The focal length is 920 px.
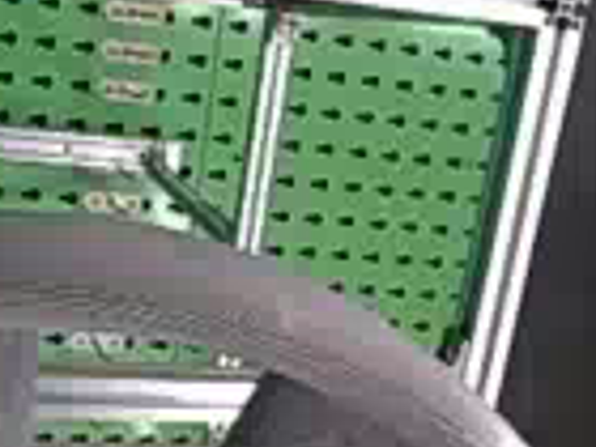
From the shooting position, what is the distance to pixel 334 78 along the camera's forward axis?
4.213ft

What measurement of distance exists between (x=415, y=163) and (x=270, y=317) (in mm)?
1217

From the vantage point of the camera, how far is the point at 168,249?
15.3 centimetres

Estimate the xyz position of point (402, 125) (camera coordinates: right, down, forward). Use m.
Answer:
(0.141, -0.137, 1.335)

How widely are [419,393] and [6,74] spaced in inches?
42.09

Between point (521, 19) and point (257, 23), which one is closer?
point (521, 19)

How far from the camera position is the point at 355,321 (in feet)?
0.536

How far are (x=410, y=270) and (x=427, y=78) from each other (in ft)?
0.915

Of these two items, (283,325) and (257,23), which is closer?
(283,325)

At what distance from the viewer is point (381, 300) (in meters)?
1.390

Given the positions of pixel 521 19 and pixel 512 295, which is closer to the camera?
pixel 521 19

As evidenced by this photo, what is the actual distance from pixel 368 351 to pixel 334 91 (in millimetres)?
1146

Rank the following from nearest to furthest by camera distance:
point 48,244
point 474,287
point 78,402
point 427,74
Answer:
point 48,244 < point 78,402 < point 474,287 < point 427,74

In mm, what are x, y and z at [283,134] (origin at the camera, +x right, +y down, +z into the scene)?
(-24, -122, 1277)

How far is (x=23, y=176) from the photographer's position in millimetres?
1171

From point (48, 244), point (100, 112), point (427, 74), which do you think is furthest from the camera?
point (427, 74)

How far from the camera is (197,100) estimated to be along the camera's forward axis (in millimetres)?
1228

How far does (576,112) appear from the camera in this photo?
1.483 metres

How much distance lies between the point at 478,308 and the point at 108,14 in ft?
2.755

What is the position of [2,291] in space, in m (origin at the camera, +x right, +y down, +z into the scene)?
(-0.047, 0.011, 0.140)

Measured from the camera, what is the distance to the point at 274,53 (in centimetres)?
77.7

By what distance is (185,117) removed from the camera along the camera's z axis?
4.026 feet

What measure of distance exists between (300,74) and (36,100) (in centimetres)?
35.9
